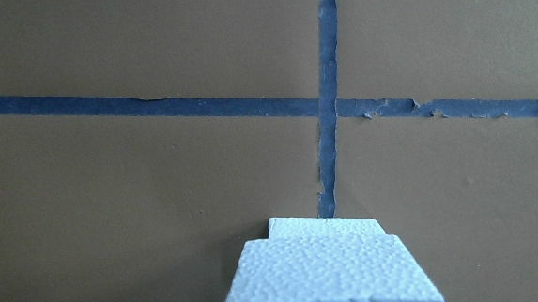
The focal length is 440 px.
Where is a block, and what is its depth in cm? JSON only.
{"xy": [347, 298], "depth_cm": 13.0}
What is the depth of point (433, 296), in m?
0.128
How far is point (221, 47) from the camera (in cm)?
23.2
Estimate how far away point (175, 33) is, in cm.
23.0
